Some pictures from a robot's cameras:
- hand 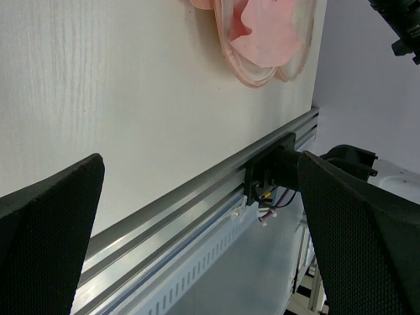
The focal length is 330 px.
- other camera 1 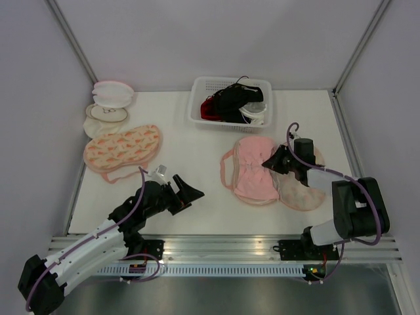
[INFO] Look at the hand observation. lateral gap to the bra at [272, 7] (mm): right 78
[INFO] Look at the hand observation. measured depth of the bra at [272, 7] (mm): 351
